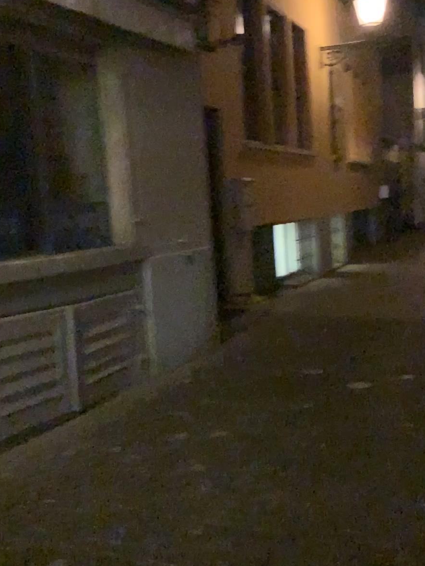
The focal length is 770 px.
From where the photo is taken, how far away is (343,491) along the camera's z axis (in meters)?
3.90

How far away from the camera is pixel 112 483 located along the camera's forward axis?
407 centimetres

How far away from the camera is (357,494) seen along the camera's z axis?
385 centimetres

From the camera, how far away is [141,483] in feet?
13.3
